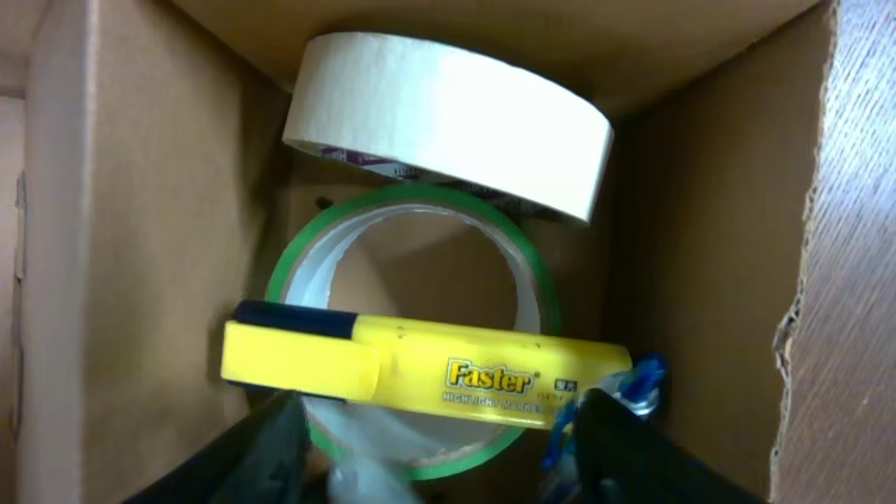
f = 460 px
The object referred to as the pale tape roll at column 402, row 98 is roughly 3.1 inches long.
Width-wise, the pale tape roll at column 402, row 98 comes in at 1.0 inches.
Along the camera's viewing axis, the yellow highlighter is 4.6 inches out.
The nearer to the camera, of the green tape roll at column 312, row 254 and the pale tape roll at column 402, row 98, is the pale tape roll.
